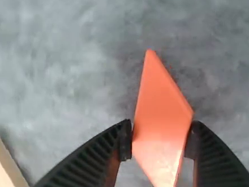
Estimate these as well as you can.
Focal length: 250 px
1. Work out how far the orange parallelogram at (160, 115) is from the camera's viewpoint.
The orange parallelogram at (160, 115) sits about 11 cm away.
2. Is it more than 18 cm from the camera to the surface at (129, 44)? Reply YES or NO.
NO.
3. Quick one: depth of the surface at (11, 18)?
I'd estimate 13 cm.
4. the depth at the surface at (143, 101)?
12 cm, roughly.
5. Does the surface at (97, 13) fall at a range of less than 30 cm from the camera? Reply YES or NO.
YES.
6. Is the distance from the camera to the surface at (166, 57) smaller than the distance from the camera to the surface at (228, 164)? Reply YES or NO.
NO.
7. distance camera the surface at (108, 185)
About 10 cm.
